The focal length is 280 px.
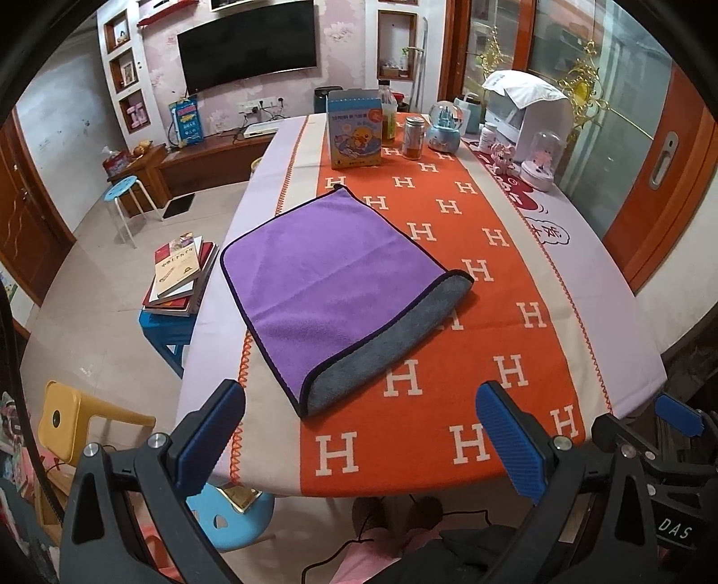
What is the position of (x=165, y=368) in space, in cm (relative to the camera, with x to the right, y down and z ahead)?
(-93.9, 31.2, 109.3)

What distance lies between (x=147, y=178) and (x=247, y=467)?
8.018 ft

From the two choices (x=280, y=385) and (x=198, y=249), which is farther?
(x=198, y=249)

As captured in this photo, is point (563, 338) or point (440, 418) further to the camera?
point (563, 338)

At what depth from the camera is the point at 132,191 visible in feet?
5.274

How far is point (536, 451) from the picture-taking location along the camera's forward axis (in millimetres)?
61

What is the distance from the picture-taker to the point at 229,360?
0.332 metres

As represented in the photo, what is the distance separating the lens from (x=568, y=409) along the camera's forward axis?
0.916 ft

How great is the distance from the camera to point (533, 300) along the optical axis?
0.385 m

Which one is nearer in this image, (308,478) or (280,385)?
(308,478)

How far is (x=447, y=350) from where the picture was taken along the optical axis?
13.38 inches

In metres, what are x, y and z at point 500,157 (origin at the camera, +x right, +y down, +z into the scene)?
(0.388, -0.400, 0.601)

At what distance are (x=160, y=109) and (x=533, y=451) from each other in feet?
9.501

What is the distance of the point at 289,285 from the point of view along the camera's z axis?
1.297 ft

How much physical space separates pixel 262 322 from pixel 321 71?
2.235 meters

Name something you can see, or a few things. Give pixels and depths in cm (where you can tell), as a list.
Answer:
- jar (414, 137): 59.2 cm
- purple towel (328, 279): 40.2 cm
- snow globe (444, 126): 63.3 cm
- blue box (355, 135): 54.1 cm
- yellow chair (76, 418)
- bottle (388, 117): 61.9 cm

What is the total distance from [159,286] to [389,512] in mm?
1058

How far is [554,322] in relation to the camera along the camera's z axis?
361 mm
